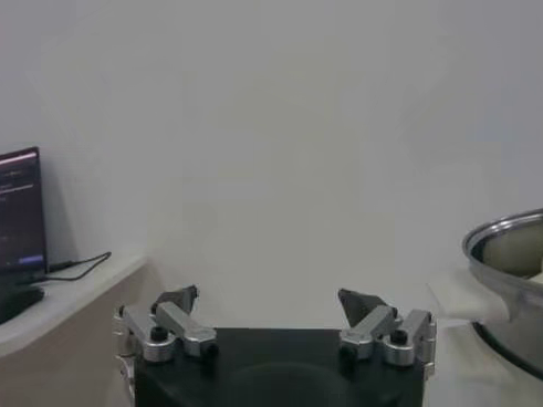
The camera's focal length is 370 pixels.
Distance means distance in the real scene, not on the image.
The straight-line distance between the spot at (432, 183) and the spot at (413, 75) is 0.186 metres.
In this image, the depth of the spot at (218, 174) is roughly 0.683 metres.
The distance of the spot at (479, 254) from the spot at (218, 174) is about 0.449 metres.
